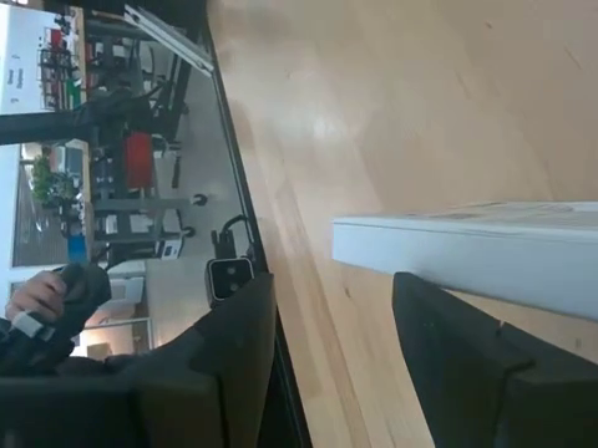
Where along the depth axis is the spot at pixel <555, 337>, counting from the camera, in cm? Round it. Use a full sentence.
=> The depth of the spot at pixel <555, 337> is 15 cm.
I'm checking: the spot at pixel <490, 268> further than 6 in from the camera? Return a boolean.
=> false
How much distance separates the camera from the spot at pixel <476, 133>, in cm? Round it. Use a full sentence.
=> From the lens, the spot at pixel <476, 133> is about 18 cm away.
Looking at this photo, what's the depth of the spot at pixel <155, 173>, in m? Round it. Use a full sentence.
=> The estimated depth of the spot at pixel <155, 173> from the camera is 4.15 m.
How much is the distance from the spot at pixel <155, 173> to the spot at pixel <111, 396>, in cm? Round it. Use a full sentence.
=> The distance of the spot at pixel <155, 173> from the spot at pixel <111, 396> is about 439 cm.
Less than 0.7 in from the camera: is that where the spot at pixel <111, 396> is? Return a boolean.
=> false
